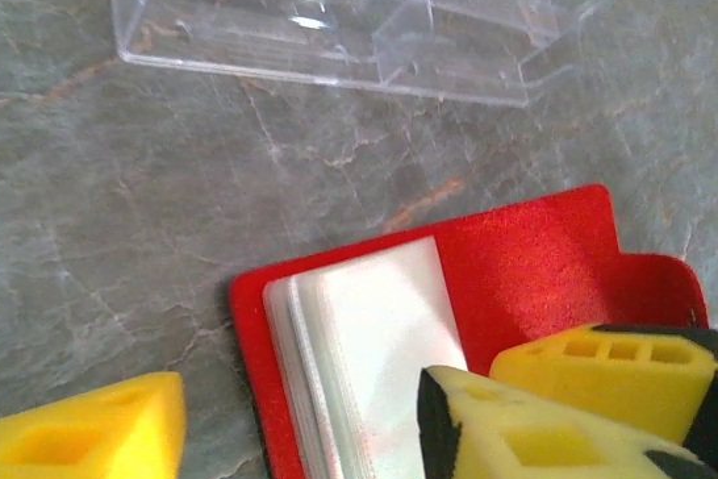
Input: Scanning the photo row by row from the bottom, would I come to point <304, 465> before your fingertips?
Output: yes
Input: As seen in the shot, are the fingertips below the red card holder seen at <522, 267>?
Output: yes
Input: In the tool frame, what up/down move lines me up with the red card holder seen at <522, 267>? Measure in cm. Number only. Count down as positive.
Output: 4.0
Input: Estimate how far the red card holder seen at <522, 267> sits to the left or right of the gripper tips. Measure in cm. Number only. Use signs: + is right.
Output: 8.8
